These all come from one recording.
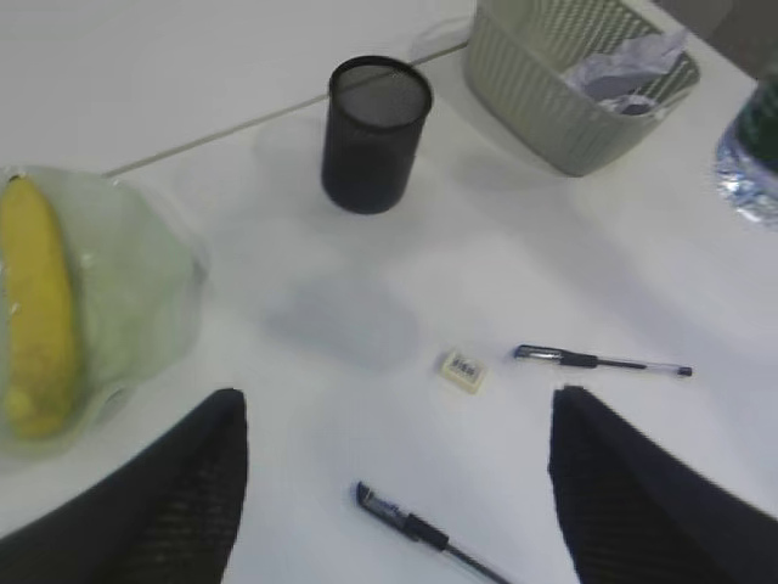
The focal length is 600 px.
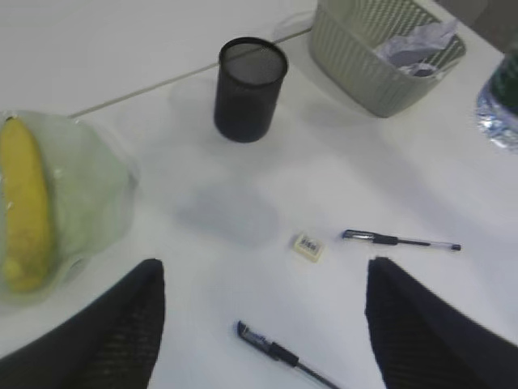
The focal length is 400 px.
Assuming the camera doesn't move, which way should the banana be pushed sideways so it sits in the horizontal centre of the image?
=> right
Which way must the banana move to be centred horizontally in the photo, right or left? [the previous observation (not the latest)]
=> right
